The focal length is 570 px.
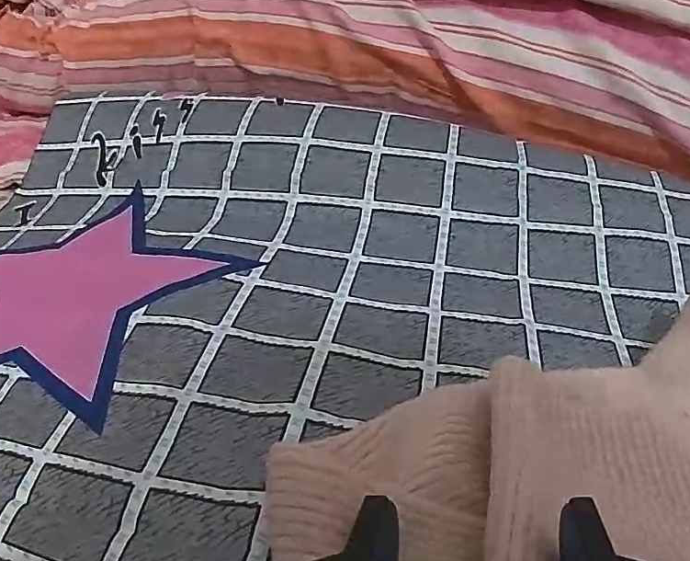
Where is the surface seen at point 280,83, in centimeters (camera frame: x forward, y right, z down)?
(39.1, -5.1, -14.1)

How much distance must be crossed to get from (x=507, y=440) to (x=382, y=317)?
0.111m

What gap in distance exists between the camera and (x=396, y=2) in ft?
1.159

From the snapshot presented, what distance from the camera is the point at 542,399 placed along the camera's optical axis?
0.154 meters

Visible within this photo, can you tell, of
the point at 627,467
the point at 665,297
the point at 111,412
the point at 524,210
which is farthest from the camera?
the point at 524,210

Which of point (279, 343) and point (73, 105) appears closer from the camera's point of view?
point (279, 343)

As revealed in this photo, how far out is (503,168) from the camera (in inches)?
12.32

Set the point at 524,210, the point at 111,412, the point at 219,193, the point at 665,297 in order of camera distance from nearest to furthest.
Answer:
the point at 111,412 < the point at 665,297 < the point at 524,210 < the point at 219,193

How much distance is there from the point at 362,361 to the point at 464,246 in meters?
0.107

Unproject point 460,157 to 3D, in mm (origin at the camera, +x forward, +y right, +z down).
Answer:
(319, 64, -72)

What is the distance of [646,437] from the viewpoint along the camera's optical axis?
139 mm

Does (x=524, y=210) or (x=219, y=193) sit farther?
(x=219, y=193)

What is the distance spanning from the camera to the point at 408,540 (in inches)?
4.59

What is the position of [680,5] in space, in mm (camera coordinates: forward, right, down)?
(286, 198, -188)

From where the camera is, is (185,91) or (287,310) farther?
(185,91)

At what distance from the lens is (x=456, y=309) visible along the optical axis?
250 millimetres

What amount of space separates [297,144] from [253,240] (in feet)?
0.228

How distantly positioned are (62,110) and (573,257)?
368 mm

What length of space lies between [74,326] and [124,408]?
64 millimetres

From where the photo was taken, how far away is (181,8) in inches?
15.88

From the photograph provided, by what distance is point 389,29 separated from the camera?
0.356 meters

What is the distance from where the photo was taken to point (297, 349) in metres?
0.220

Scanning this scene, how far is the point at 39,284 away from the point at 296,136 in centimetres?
16.7
